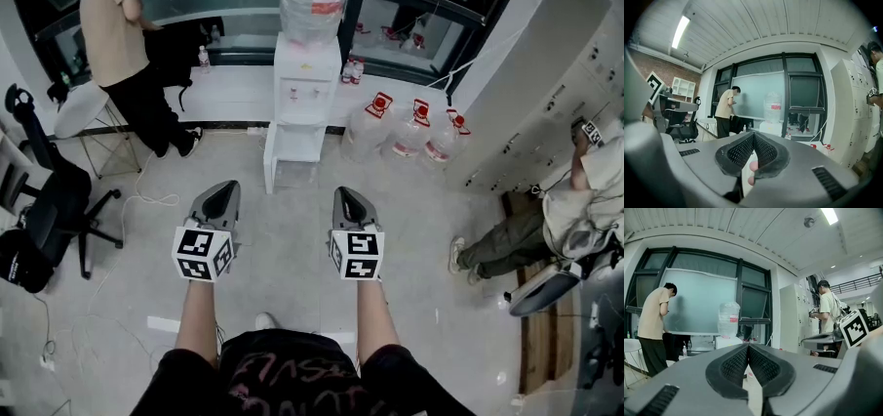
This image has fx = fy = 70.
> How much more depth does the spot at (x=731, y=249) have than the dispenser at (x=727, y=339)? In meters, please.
Roughly 0.45 m.
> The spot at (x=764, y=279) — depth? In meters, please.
Roughly 2.10 m.
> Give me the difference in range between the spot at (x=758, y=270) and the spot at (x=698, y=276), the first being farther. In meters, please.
Roughly 0.84 m.
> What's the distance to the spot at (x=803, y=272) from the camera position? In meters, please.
Roughly 2.25 m.
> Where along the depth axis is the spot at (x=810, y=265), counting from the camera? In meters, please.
Roughly 1.95 m.
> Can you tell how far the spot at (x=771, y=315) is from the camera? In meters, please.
Roughly 1.89 m.
